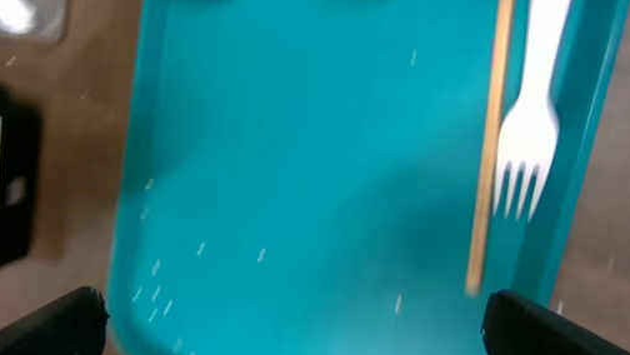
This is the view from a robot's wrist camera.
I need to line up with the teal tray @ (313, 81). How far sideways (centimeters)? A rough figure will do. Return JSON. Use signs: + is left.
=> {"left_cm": -1}
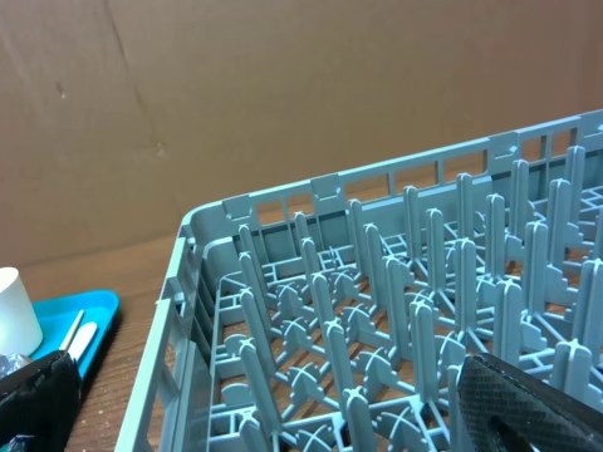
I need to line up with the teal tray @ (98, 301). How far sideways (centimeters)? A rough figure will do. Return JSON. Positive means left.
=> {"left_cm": 20}
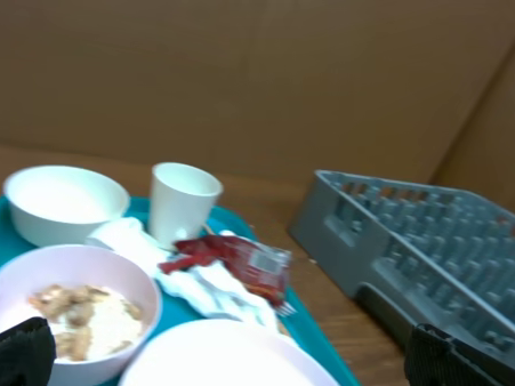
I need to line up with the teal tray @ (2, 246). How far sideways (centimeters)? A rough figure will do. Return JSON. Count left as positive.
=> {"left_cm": 22}
